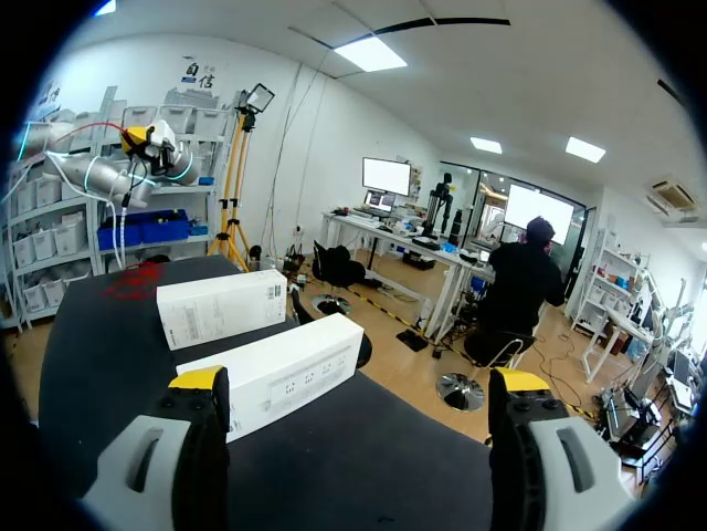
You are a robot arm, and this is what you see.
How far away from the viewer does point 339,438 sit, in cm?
Around 27 centimeters
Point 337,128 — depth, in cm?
Around 284 centimeters
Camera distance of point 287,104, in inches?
Around 85 inches
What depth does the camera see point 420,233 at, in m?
Around 2.06 meters
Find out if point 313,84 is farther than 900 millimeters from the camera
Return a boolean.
True
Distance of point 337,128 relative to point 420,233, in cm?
Around 203 centimeters
